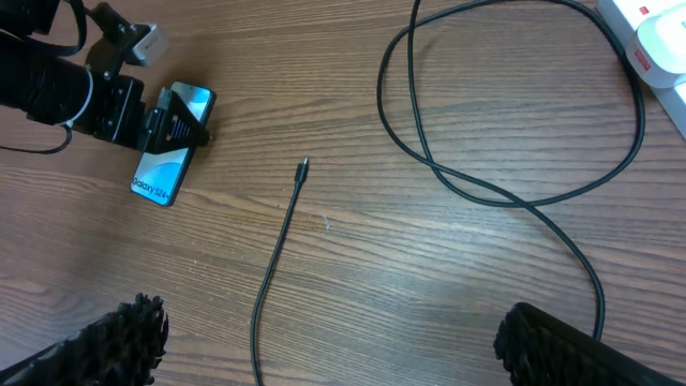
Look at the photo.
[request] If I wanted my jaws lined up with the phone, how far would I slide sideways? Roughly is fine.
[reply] 23 centimetres left
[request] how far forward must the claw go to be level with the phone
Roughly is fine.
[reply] 34 centimetres
